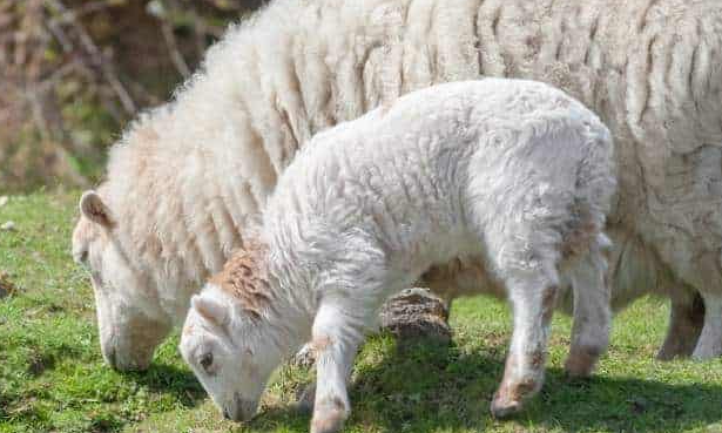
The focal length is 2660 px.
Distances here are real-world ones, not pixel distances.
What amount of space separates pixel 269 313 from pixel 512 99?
4.36ft

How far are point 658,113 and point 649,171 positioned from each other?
27 cm

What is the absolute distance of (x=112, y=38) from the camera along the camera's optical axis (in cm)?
2880

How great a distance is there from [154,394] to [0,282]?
6.65 ft

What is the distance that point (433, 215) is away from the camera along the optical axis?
10169mm

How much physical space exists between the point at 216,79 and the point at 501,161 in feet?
10.4

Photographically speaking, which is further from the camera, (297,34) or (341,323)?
(297,34)

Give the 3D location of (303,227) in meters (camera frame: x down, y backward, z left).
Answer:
(0.04, -10.34, 0.22)

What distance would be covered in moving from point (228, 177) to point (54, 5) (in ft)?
46.2

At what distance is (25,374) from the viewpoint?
1205 cm

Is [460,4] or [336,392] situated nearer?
[336,392]

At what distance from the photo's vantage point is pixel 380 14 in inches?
480

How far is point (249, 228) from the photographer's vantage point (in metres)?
11.0

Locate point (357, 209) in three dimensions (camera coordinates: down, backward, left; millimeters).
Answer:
(-27, -10205, 13)

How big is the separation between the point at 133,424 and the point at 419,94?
220cm

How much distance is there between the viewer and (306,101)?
12.1 m

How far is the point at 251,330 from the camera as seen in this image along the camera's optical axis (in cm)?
1054

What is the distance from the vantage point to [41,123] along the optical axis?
24.9 m

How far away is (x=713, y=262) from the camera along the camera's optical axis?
37.8 ft

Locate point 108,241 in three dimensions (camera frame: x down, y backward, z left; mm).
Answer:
(117, -12632, 1196)
